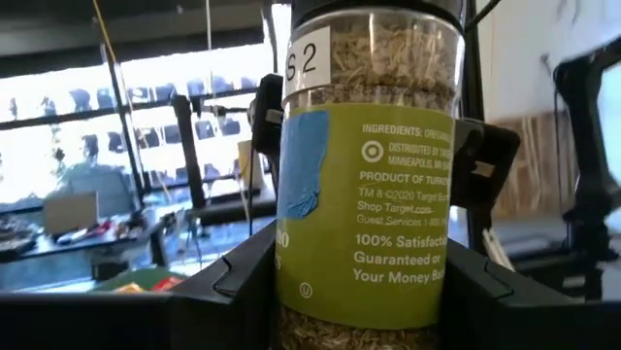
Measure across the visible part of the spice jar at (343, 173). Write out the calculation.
Real size ≈ 4.0 cm
Edge pixels: (280, 170), (449, 179)
Size in pixels = sqrt((449 - 280)^2 + (179 - 170)^2) = 169 px
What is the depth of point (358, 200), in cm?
6.6
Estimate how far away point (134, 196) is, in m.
3.136
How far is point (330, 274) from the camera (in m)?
0.067
